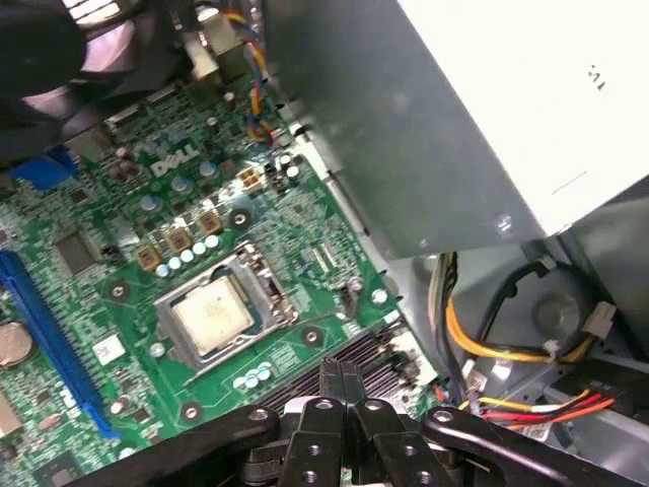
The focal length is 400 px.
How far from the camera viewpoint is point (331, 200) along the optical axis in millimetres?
226

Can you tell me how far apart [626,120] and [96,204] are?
22.9 centimetres

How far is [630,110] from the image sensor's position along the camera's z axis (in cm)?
8.7

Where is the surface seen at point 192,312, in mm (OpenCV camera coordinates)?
(-68, 32, 211)

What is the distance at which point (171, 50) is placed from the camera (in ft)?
0.513

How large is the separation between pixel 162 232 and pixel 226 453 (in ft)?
0.495

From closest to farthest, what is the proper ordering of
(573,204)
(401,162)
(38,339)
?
(573,204), (401,162), (38,339)

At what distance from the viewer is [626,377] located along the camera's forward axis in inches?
7.88

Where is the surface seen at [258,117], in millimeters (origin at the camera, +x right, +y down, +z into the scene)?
(-36, -76, 226)

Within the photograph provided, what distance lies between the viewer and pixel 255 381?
0.697 feet

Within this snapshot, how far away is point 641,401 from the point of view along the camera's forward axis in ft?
0.595

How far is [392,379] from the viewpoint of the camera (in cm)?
21.7

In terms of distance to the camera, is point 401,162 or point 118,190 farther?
point 118,190

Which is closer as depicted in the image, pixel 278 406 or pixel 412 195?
pixel 412 195

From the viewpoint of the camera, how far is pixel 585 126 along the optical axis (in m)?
0.086

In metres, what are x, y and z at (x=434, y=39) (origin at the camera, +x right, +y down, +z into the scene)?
(0.024, -0.046, 0.086)

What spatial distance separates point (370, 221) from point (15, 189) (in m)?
0.190

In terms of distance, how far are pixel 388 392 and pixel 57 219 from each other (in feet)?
0.661

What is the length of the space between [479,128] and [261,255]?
153mm

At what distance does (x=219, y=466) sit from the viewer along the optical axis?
92 mm

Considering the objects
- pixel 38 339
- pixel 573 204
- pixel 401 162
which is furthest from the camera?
pixel 38 339

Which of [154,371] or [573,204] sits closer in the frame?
[573,204]

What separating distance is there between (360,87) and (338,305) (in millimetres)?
124
